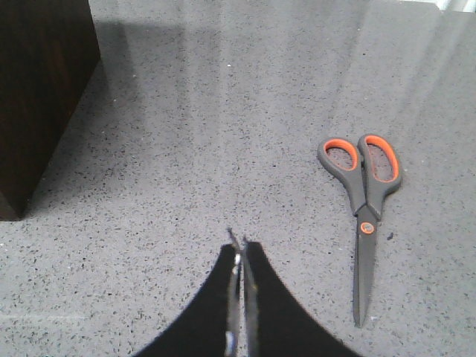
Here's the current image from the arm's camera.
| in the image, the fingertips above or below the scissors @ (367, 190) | below |
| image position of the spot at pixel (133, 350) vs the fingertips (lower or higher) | lower |
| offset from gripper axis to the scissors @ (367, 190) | right 11.7 cm, then down 6.1 cm |
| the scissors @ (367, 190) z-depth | 32.9 cm |
